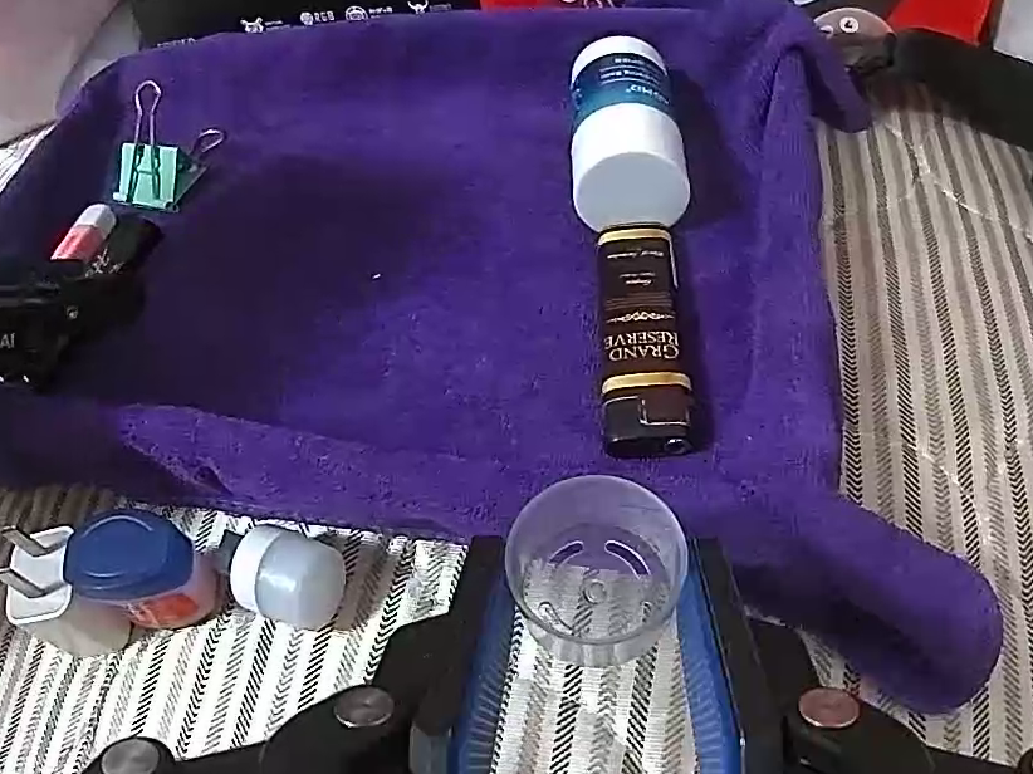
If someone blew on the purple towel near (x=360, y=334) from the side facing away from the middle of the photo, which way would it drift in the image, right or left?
right
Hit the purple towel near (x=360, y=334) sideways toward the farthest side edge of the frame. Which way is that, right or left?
right
